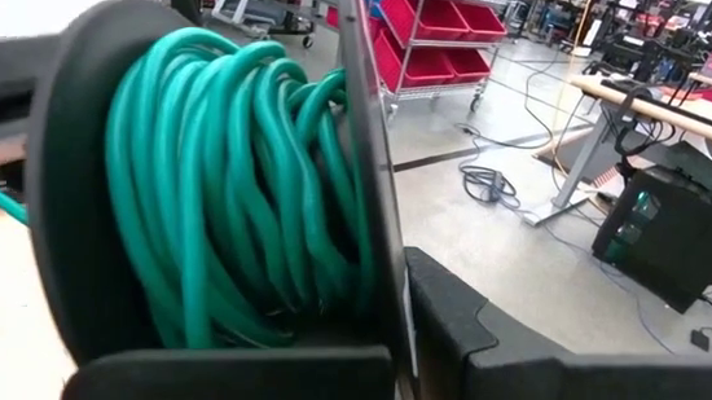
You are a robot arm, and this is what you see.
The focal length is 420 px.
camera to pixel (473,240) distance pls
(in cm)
~198.1 centimetres

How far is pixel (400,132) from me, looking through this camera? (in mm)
~2924 millimetres

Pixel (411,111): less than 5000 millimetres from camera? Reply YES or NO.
YES

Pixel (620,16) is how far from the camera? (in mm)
~5022 millimetres

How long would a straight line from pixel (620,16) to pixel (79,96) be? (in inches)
~250.7 inches

